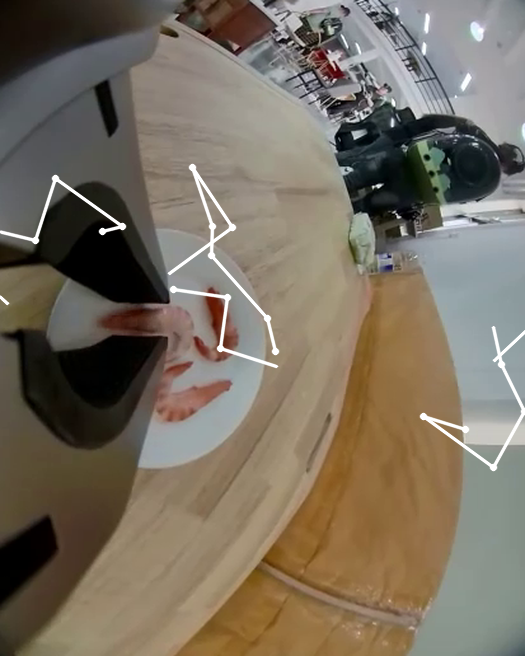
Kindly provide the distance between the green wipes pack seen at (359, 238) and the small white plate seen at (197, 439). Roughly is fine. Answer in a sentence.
That's roughly 0.61 meters.
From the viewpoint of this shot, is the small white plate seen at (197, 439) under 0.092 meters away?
No.
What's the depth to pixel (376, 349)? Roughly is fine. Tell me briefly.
0.54 meters from the camera.
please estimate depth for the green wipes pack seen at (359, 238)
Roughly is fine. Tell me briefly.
About 0.50 meters from the camera.
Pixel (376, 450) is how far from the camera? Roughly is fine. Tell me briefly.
Depth: 0.31 meters.
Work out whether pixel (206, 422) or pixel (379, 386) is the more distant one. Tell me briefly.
Probably pixel (379, 386).
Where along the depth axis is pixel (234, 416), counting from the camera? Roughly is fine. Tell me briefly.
Roughly 0.15 meters from the viewpoint.
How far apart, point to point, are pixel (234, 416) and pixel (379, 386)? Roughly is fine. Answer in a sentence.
That's roughly 0.43 meters.
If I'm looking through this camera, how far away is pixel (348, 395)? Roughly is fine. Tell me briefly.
Approximately 0.45 meters.
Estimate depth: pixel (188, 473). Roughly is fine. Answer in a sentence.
It's roughly 0.12 meters from the lens.
